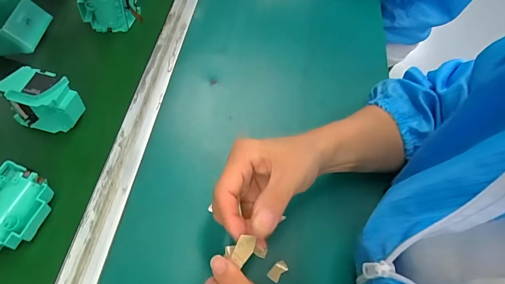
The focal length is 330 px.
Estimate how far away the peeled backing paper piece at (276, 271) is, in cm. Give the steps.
Endpoints: (284, 261), (269, 280)
Physical size ≈ 2.3 cm
Size in pixels = √((284 − 269)² + (280 − 261)²) = 24 px
Distance = focal length × physical size / size in pixels = 330 × 2.3 / 24 = 31.6 cm
